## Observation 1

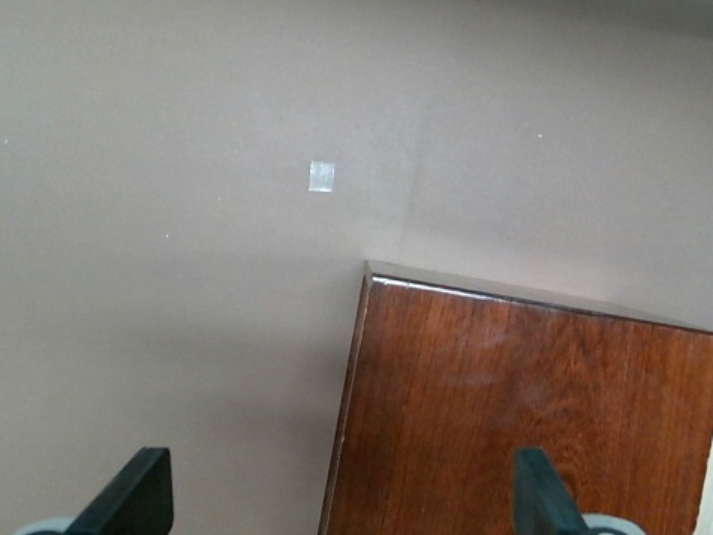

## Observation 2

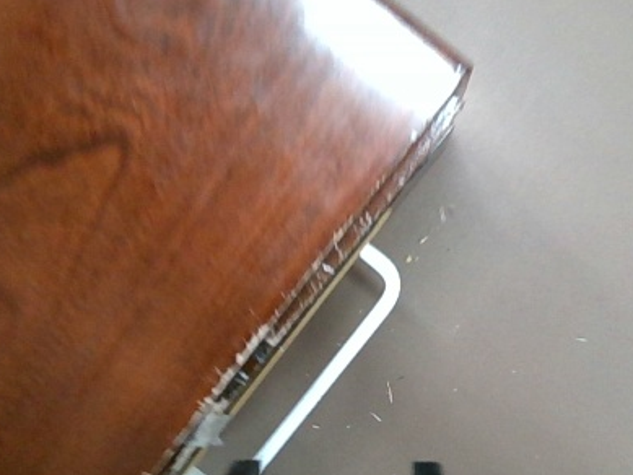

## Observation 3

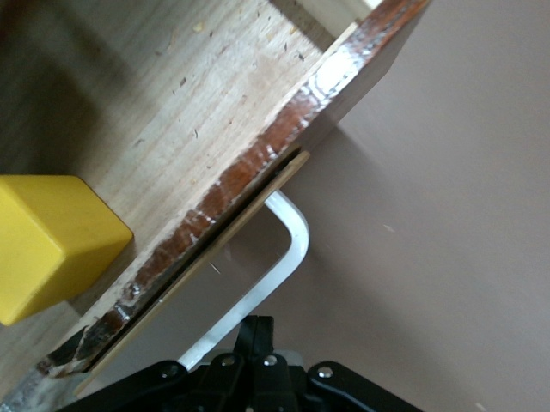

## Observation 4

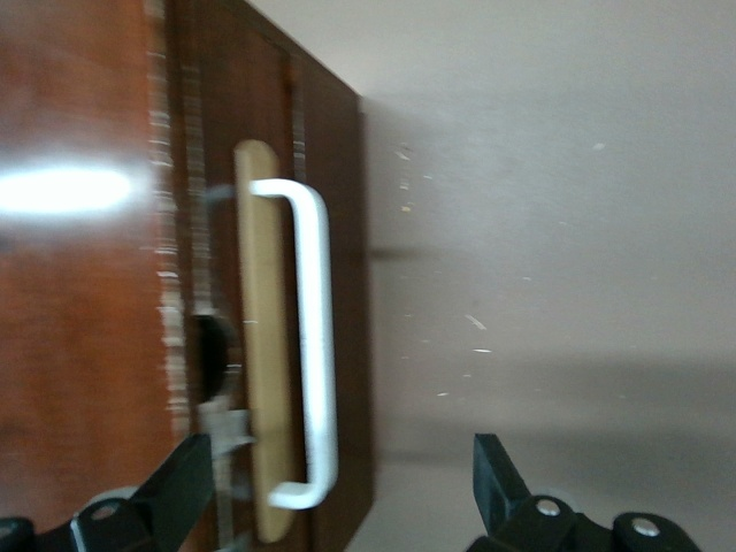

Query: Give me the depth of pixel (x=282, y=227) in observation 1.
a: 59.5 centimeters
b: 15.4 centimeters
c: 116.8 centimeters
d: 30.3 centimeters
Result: a
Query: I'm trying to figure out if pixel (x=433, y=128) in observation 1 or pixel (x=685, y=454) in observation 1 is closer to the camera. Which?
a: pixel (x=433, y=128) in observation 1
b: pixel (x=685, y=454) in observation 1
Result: b
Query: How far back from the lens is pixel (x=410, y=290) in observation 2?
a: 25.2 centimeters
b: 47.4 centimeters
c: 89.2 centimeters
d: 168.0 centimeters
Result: b
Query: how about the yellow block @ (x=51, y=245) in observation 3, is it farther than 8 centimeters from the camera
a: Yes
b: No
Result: a
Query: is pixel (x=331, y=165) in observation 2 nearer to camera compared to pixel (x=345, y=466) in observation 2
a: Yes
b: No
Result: a
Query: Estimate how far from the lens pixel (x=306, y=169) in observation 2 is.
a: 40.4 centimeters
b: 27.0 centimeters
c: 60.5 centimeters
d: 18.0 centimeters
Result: b
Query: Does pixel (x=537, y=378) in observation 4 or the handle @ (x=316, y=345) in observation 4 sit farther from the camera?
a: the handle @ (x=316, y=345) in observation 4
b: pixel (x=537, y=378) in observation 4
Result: b
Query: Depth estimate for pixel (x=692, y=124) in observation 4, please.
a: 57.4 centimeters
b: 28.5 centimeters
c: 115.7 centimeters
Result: b
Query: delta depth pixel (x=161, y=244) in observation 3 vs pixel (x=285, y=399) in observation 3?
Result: 2.8 centimeters.
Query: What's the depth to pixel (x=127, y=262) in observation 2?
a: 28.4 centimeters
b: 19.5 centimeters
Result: a
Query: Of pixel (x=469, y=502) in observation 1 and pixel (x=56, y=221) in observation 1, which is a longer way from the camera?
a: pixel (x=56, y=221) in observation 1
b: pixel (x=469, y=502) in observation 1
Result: a
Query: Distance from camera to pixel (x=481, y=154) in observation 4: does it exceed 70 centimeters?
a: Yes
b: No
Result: b
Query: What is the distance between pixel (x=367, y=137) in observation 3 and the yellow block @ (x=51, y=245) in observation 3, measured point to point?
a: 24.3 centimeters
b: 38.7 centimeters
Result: a
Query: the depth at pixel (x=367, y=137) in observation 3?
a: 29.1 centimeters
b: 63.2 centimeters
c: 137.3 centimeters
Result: a
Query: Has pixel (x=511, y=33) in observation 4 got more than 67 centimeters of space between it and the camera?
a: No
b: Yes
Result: a
